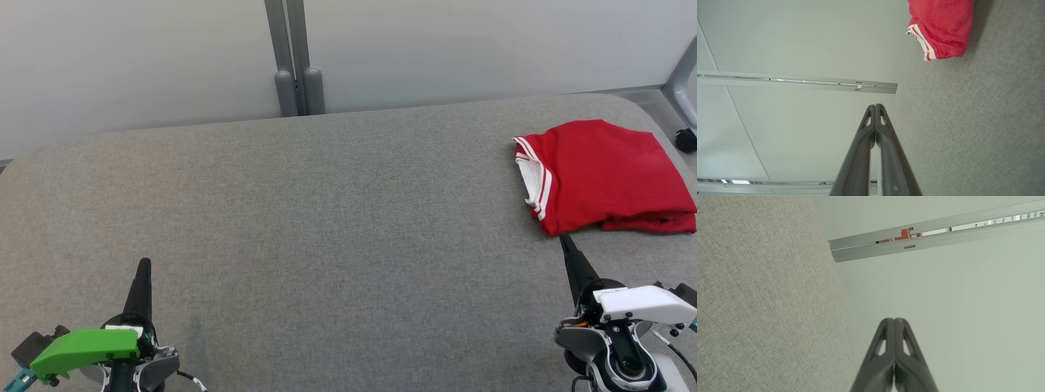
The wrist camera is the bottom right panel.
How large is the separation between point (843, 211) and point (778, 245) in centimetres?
49.1

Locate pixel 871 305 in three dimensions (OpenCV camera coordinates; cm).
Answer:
(0.0, 4.2, 85.1)

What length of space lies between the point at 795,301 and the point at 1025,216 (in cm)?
67.4

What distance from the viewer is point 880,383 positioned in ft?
0.223

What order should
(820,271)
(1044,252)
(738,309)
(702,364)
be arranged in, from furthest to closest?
(1044,252), (820,271), (738,309), (702,364)

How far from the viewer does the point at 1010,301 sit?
2.501ft

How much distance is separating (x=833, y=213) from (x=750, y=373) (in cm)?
60.4

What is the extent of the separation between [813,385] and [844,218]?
55.4cm

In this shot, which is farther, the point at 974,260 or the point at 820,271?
the point at 974,260

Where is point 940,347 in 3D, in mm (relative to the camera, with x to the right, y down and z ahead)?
(277, 209, 898)

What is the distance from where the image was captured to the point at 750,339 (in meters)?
0.197

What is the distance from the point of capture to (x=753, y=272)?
0.213 m

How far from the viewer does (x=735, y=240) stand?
0.655 ft

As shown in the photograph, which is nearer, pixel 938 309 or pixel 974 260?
pixel 974 260

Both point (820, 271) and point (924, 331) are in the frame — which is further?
point (924, 331)

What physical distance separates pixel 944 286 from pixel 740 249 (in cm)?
67.2

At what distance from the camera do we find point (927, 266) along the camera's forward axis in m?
0.749

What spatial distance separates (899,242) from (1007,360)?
0.651 meters

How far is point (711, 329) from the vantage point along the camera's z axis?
16.7 cm

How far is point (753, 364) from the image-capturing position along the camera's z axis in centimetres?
19.6

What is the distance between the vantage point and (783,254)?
10.22 inches

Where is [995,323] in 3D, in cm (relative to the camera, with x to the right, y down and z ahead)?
(45.3, 10.5, 81.1)

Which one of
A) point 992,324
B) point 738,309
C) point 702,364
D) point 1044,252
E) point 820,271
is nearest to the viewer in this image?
point 702,364
